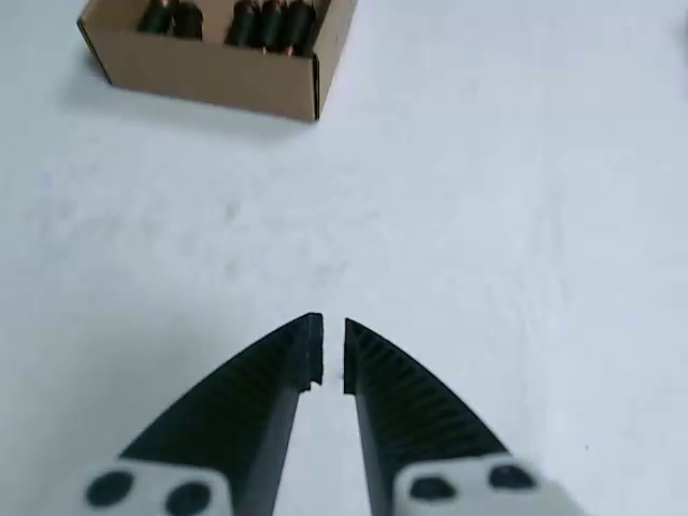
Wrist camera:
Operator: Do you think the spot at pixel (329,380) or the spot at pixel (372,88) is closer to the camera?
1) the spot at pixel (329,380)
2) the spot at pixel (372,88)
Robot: 1
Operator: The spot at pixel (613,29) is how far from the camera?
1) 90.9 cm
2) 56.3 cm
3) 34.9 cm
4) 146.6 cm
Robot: 3
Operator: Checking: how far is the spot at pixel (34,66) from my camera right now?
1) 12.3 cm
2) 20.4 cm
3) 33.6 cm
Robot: 3
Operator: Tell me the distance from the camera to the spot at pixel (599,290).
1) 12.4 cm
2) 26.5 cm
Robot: 2
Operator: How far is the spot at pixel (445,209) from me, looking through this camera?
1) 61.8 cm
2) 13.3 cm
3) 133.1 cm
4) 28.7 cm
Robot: 4
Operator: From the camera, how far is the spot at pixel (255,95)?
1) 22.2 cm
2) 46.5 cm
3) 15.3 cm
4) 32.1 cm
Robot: 4
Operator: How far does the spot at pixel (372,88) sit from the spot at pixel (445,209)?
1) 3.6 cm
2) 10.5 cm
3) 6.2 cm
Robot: 2
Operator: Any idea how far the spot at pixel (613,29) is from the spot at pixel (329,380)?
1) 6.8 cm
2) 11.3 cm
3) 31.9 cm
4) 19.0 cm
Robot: 3
